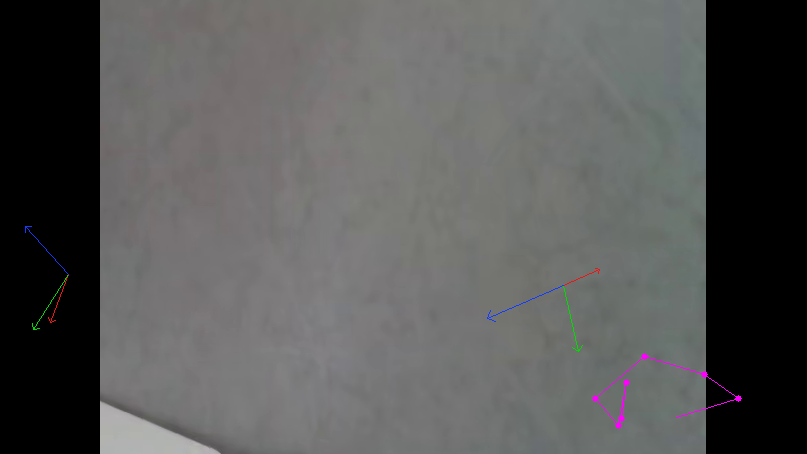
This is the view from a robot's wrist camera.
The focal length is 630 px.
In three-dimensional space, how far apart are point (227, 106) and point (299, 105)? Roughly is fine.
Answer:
9cm.
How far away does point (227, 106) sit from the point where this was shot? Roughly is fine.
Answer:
68cm.
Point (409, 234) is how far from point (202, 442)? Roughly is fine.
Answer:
34cm.
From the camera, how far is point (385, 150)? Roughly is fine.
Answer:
60cm.
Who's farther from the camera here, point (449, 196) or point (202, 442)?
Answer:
Point (202, 442).
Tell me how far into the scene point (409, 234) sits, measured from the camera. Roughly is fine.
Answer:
59cm.
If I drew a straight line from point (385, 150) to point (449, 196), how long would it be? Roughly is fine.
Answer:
8cm.
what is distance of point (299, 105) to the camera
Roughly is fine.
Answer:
64cm.
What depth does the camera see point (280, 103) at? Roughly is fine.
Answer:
65cm.
